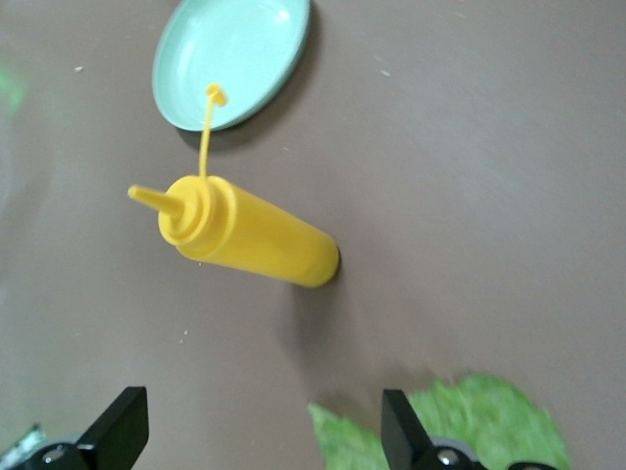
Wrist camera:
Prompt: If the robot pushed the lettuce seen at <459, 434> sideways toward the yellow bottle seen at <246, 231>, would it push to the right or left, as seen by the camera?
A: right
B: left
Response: B: left

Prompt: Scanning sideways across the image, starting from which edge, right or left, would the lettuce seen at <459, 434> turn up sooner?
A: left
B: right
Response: B: right

